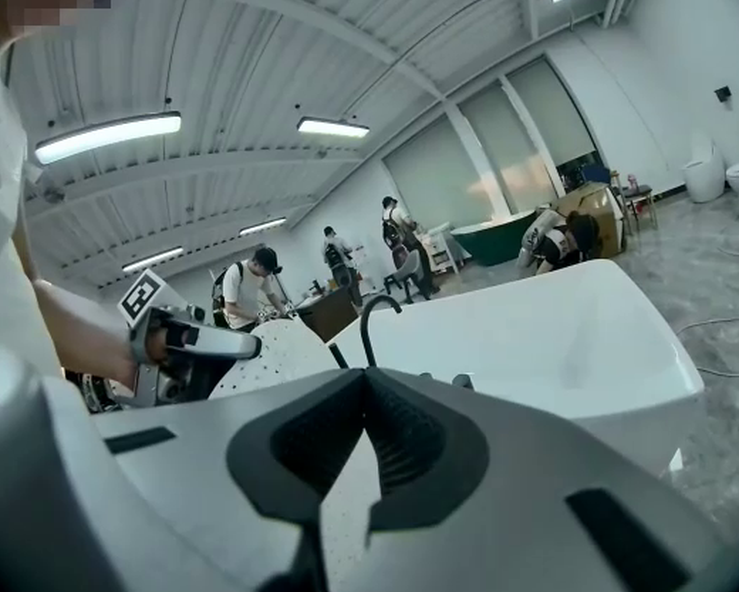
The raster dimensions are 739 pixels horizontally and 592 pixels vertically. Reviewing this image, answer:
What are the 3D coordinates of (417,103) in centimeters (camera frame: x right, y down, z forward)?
(80.7, -318.2, 269.6)

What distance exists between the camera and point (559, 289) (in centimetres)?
64.2

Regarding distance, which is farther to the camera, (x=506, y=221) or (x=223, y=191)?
(x=223, y=191)

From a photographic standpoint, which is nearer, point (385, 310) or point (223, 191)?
point (385, 310)

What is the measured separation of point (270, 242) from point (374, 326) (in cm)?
462.9

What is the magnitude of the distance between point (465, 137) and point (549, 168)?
1.41 metres

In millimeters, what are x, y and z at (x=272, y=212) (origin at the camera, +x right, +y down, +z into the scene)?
(-2222, -1841, 4383)

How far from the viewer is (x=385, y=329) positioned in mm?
1161

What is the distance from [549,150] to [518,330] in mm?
3401

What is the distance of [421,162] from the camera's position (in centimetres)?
337.5

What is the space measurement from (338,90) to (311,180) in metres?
2.44

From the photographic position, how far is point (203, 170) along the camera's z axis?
191.0 cm

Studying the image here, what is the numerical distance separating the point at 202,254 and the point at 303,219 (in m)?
2.68

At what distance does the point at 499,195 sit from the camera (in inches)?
112.69

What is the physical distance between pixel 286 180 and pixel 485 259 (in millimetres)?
3837

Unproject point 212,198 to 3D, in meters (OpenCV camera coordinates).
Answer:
(-2.681, -1.571, 2.924)

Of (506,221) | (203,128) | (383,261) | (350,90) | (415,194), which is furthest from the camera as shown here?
(383,261)

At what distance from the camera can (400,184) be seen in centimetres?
380.2

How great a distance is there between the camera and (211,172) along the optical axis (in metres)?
2.28

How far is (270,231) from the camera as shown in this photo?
4.90 m

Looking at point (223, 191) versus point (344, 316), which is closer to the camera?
point (344, 316)

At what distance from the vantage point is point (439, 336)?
0.82 m

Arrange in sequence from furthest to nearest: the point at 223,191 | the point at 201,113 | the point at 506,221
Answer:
the point at 223,191 → the point at 506,221 → the point at 201,113
